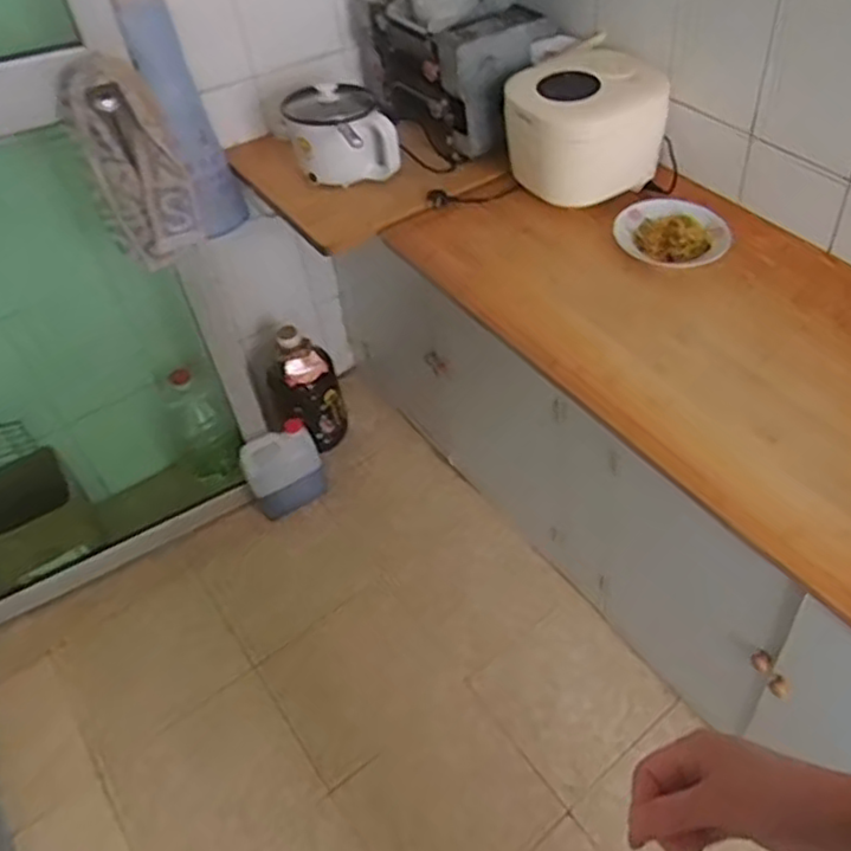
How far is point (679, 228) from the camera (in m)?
1.357
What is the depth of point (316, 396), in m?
1.807
